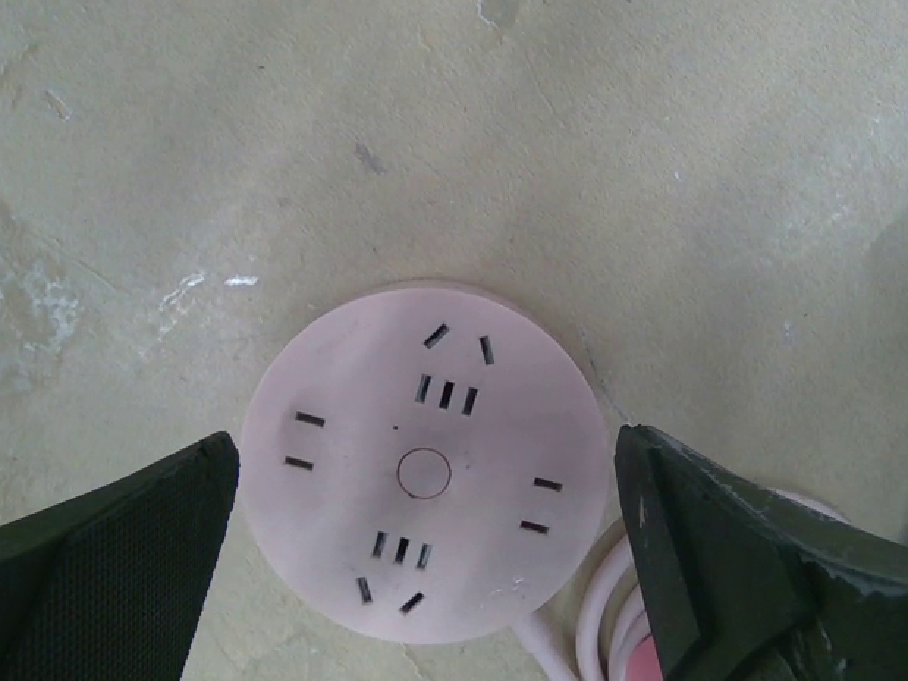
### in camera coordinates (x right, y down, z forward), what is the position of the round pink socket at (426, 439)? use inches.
(-0.4, 1.1, 6.6)

